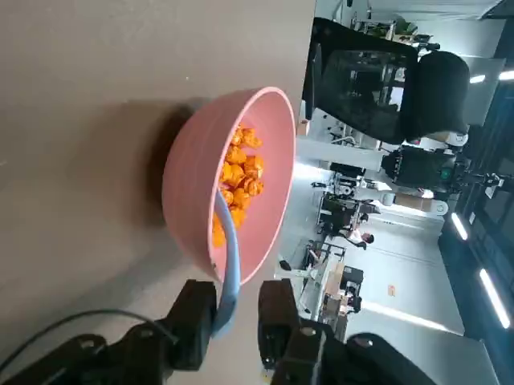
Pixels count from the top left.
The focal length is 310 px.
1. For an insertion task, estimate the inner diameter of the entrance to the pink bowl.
12.8 cm
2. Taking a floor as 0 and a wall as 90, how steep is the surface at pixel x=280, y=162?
78 deg
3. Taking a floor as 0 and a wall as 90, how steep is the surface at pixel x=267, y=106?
69 deg
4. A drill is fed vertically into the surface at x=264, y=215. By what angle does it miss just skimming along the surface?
11 deg
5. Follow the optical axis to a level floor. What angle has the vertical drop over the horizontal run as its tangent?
19 deg
